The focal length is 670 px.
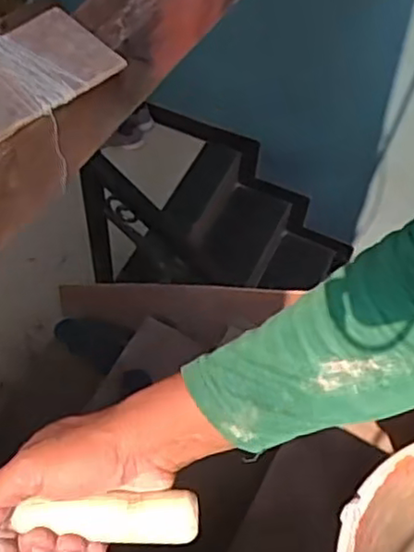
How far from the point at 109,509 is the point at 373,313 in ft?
0.69

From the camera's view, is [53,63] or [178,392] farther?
[53,63]

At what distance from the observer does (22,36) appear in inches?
28.05

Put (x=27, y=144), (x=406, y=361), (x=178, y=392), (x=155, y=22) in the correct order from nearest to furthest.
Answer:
(x=406, y=361) < (x=178, y=392) < (x=27, y=144) < (x=155, y=22)

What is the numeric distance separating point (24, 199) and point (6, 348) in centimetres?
184.7

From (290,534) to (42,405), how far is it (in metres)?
1.46

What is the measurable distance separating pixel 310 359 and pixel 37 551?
0.691 feet

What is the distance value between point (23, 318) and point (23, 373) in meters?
0.22

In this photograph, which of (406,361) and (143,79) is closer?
(406,361)

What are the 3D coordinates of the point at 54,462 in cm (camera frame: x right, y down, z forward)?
(-9.4, 11.5, 41.0)

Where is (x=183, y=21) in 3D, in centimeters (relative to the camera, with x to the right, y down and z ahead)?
(-2.9, -31.2, 82.1)

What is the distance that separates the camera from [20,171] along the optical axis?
673mm

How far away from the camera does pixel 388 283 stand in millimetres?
400

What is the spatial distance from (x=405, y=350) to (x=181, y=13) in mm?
574

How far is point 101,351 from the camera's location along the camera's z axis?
2446 millimetres

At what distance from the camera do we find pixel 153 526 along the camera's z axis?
43.6 centimetres

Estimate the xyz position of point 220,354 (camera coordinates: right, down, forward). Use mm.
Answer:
(9, 51, 428)

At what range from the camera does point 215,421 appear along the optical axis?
1.383 feet

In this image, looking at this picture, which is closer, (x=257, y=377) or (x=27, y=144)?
(x=257, y=377)

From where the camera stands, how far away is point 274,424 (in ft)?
1.39

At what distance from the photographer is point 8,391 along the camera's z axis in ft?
7.93

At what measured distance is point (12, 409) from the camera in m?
2.43

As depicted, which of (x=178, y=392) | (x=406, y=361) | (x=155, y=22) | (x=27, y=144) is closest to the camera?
(x=406, y=361)
